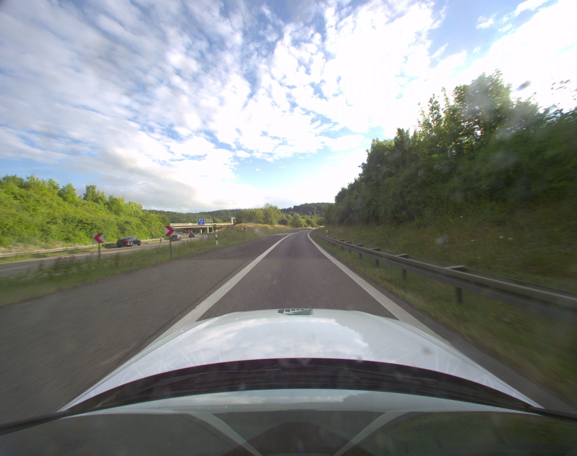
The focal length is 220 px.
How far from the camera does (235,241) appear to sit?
23.6 m

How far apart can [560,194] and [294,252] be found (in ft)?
37.1

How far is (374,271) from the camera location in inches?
277

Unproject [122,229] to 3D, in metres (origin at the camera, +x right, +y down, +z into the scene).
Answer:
(-39.33, 0.71, 49.81)

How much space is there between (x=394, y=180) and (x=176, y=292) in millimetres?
17320

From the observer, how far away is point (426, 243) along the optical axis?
1100cm

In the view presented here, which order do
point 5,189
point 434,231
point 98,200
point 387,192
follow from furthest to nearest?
point 98,200 > point 5,189 > point 387,192 > point 434,231

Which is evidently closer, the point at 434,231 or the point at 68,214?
the point at 434,231

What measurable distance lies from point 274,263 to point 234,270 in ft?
6.35

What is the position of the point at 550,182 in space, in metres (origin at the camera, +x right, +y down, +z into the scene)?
(10.49, -1.78, 8.78)

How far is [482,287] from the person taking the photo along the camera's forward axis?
3.34 metres

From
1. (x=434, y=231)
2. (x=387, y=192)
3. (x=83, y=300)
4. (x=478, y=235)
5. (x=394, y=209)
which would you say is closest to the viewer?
(x=83, y=300)

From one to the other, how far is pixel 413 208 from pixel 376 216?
206 inches

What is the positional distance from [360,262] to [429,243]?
13.9 ft

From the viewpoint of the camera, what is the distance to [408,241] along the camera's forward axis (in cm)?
1212

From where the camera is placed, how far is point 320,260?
32.2ft

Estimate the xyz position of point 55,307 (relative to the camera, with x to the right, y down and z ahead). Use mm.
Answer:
(-4793, 1613, 4356)

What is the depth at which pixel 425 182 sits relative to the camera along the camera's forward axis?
52.5 feet

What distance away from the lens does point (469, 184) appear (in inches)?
416

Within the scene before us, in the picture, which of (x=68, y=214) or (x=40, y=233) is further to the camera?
(x=68, y=214)

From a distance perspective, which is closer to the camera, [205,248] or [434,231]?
[434,231]

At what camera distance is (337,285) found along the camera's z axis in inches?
223

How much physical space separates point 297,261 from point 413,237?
7319 mm
